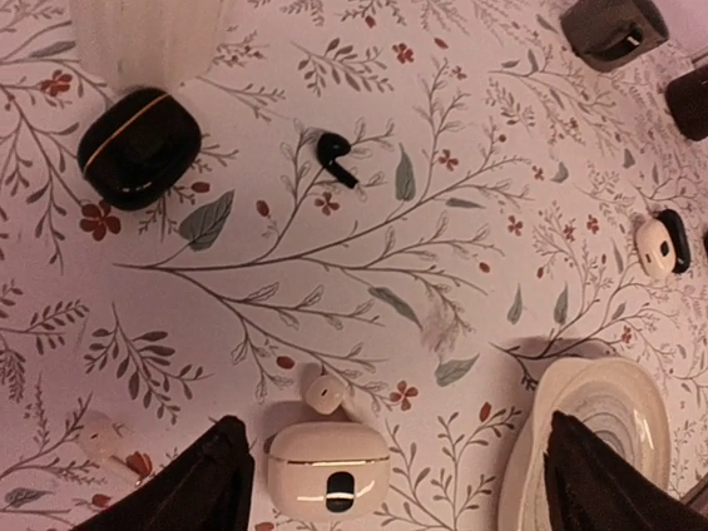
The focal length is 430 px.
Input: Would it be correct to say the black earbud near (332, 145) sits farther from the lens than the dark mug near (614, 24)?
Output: no
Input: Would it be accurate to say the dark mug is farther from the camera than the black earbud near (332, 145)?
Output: yes
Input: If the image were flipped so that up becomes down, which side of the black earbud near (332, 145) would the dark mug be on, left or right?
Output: right
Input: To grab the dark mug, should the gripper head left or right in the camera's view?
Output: right
